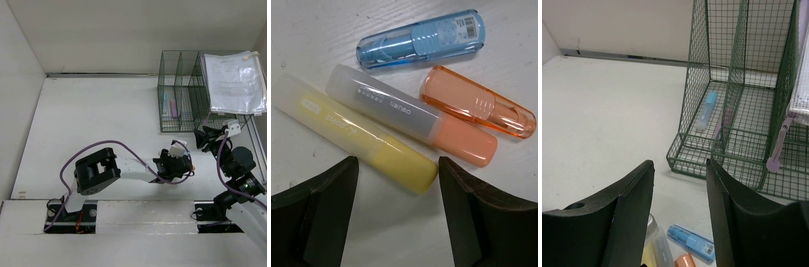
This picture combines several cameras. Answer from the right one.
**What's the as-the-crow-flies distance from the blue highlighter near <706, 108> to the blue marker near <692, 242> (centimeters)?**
29.3 cm

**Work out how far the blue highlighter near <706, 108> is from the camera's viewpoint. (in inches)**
20.2 in

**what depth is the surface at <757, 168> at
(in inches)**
16.2 in

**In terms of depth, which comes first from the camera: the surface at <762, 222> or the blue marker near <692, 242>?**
the surface at <762, 222>

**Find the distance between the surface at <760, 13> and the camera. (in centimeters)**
52.1 cm

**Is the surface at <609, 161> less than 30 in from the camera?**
yes

